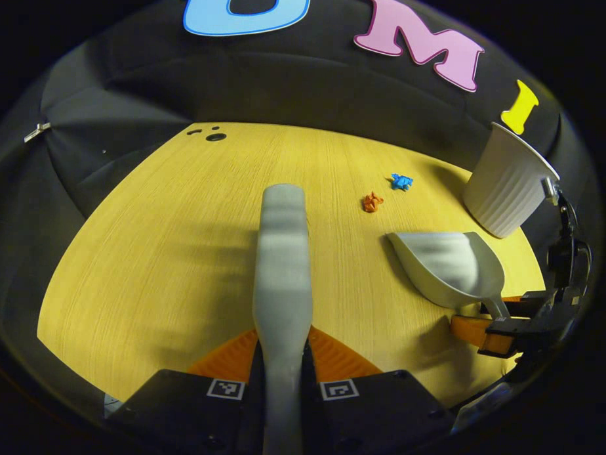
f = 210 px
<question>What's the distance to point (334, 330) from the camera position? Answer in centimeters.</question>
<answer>19.4 centimeters</answer>
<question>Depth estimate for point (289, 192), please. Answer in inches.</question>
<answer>6.4 inches</answer>
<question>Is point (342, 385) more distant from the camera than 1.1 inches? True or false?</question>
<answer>True</answer>
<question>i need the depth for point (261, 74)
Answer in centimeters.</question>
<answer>37.1 centimeters</answer>
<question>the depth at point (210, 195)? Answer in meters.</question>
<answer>0.304 meters</answer>
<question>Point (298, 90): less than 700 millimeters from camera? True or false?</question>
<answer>True</answer>
